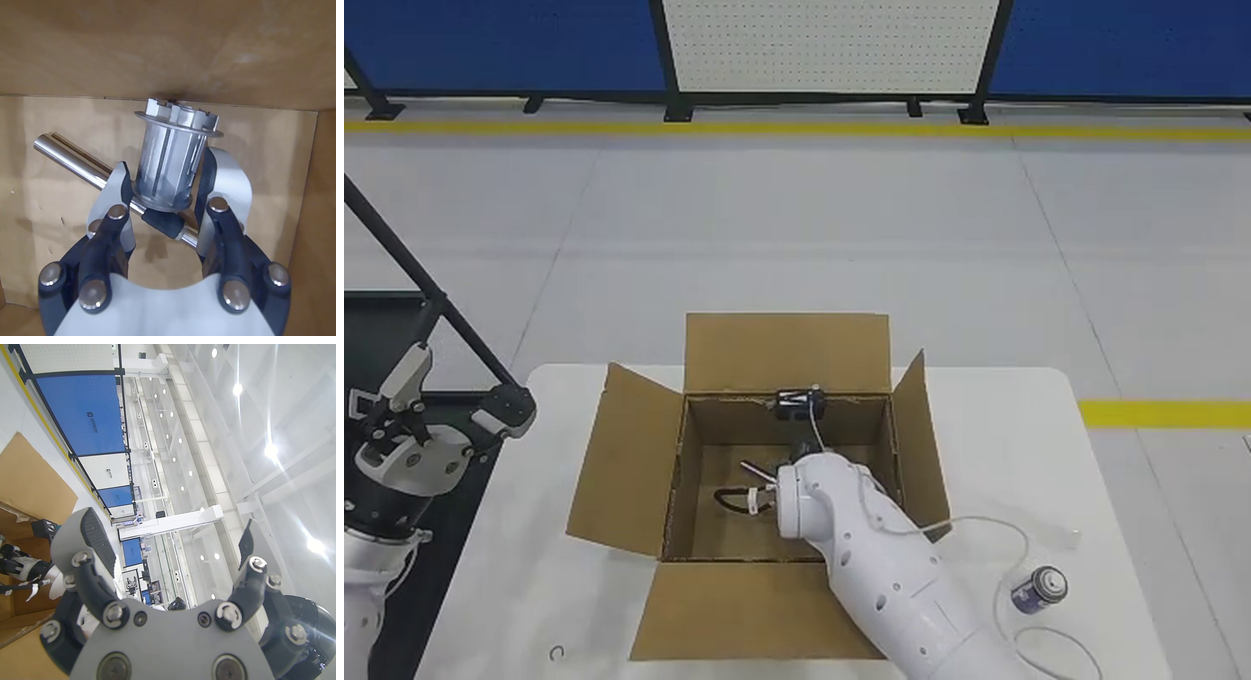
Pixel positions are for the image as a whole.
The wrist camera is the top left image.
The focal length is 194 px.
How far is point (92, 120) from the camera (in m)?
0.16
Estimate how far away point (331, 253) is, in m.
0.13
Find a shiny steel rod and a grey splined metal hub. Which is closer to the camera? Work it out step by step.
Shiny steel rod: pixel (70, 154), depth: about 15.4 cm
Grey splined metal hub: pixel (172, 154), depth: about 11.3 cm
Compare the depths: 11.3 < 15.4
Closer: grey splined metal hub
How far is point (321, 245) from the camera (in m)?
0.14
